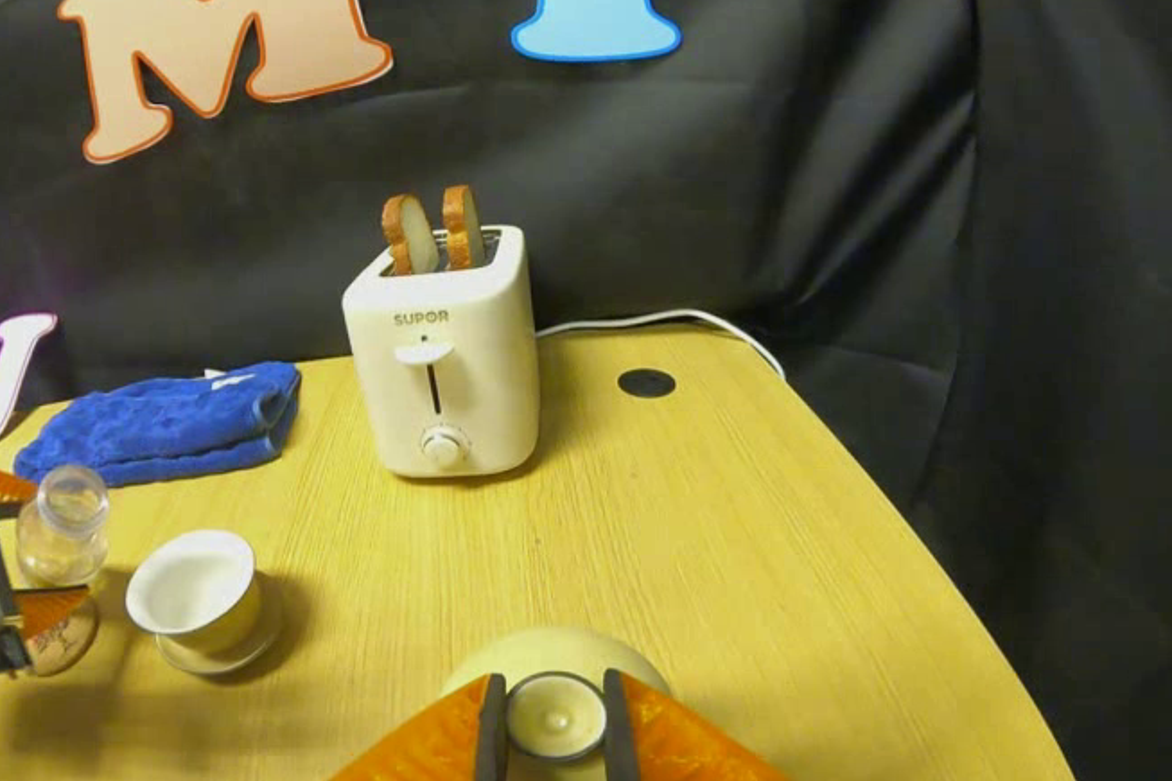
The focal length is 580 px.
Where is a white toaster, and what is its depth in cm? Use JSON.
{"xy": [438, 324], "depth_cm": 36.6}
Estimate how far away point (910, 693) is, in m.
0.25
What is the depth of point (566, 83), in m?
0.48
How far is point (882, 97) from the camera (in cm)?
44.4
